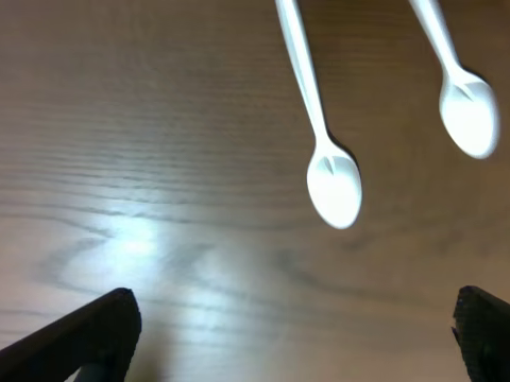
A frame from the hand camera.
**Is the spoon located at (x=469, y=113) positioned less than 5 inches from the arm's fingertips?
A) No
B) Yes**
A

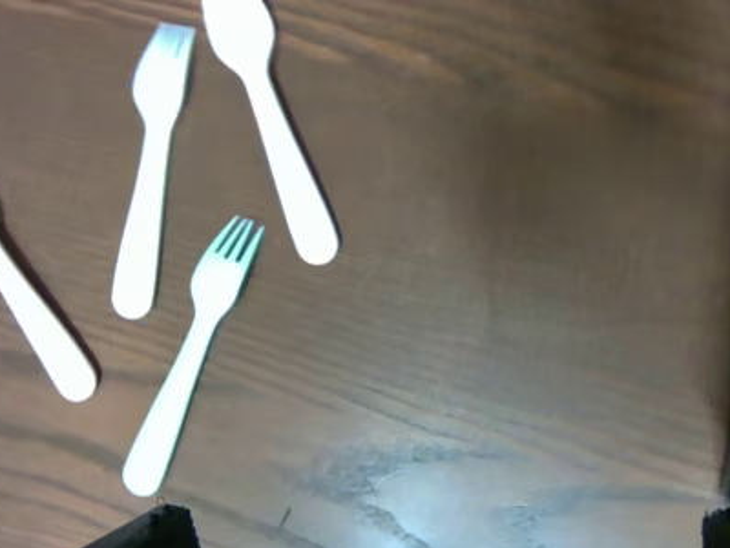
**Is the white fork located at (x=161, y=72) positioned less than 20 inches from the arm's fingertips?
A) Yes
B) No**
A

